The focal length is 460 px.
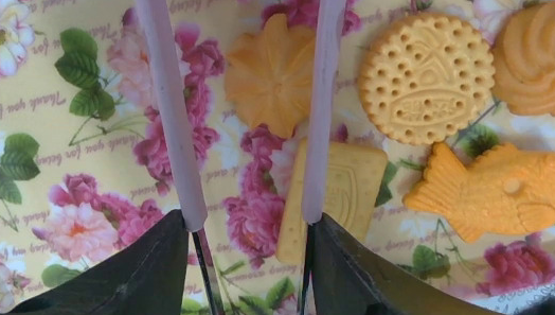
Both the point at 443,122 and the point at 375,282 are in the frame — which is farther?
the point at 443,122

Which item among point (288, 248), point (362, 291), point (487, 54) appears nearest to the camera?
point (362, 291)

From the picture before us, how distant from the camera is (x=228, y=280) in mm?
208

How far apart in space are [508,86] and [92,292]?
6.18 inches

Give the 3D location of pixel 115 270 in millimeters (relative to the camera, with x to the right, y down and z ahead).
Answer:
(-33, 23, 91)

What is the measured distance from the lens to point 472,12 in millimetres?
171

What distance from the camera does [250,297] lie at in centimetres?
21.1

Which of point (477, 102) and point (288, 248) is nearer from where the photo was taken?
point (477, 102)

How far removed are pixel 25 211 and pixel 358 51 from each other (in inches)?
6.18

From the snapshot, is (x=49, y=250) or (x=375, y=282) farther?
(x=49, y=250)

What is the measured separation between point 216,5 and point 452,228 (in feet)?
0.416

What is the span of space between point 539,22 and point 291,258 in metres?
0.126

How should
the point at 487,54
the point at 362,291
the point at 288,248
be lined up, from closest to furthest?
the point at 362,291, the point at 487,54, the point at 288,248

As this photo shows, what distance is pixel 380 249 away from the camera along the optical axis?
202 millimetres

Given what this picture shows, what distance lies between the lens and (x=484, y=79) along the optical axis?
167 mm

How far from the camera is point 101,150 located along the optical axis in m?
0.186

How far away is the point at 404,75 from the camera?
166 millimetres

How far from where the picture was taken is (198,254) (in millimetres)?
201

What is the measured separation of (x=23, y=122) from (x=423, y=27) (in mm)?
159

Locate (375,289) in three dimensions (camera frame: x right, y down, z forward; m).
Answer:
(0.018, 0.024, 0.084)

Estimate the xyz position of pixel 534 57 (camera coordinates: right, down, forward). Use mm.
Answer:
(89, -34, 163)

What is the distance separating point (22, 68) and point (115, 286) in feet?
0.431

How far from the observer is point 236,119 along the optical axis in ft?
0.597
